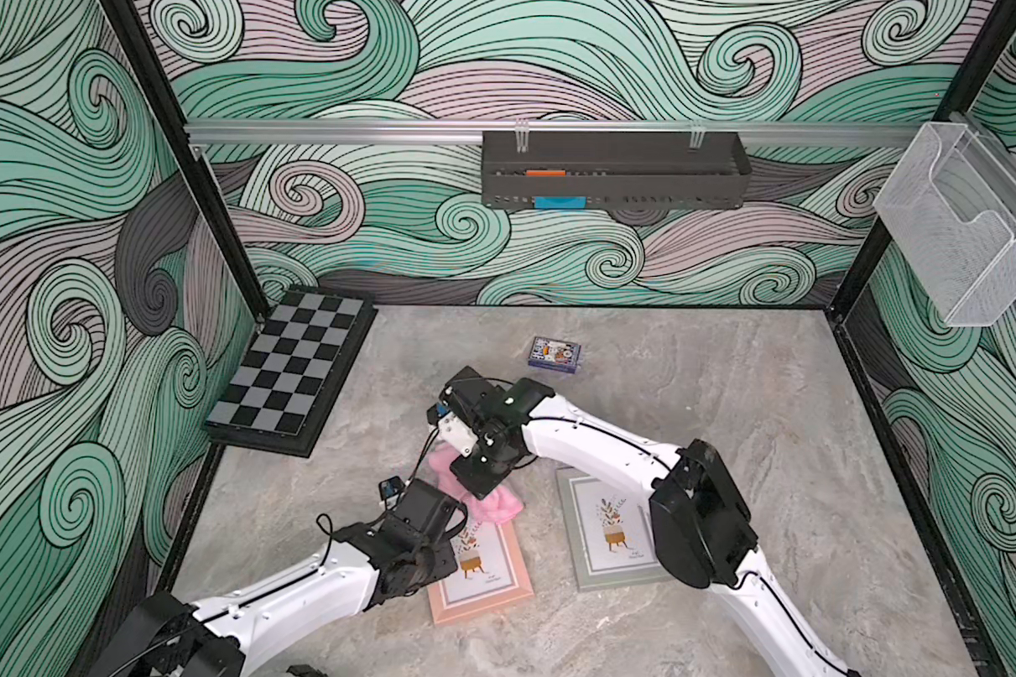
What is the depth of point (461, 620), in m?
0.845
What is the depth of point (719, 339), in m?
1.195
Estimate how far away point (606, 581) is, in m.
0.867
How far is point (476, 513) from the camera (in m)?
0.930
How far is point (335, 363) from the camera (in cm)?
109.5
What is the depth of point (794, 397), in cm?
110.5
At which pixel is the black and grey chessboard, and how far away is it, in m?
(279, 398), 1.046 m
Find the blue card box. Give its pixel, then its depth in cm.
(546, 354), 113.9 cm
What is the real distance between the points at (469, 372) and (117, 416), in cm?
49.6
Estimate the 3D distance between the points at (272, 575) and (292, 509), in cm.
44.7
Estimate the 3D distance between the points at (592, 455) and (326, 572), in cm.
28.6
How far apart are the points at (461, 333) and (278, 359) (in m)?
0.340
